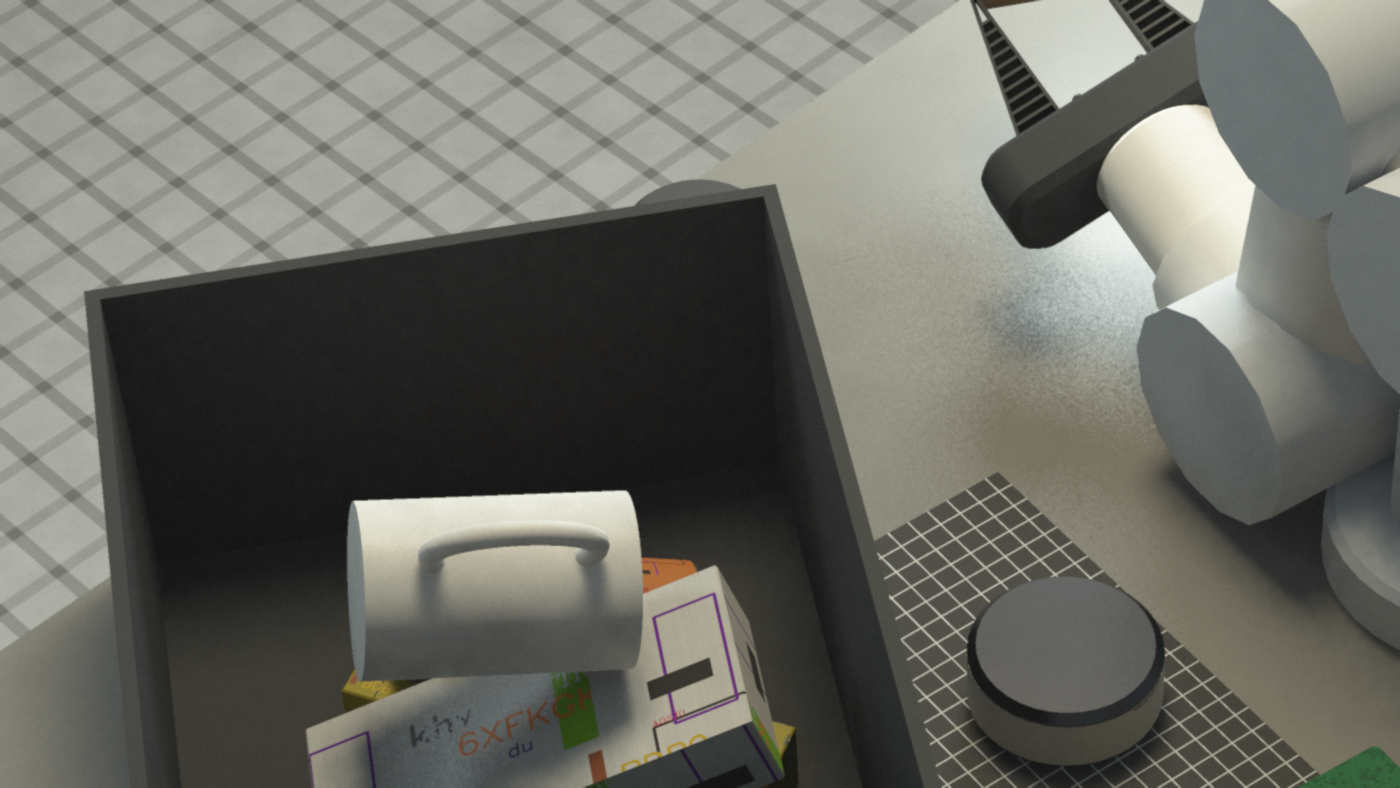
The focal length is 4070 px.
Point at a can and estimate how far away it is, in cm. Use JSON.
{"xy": [1065, 671], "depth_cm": 173.4}
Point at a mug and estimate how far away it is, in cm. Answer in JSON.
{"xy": [494, 585], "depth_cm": 162.1}
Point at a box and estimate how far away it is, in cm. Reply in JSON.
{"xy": [579, 717], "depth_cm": 167.2}
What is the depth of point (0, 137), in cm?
336.0
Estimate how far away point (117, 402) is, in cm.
173.7
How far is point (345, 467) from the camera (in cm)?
182.7
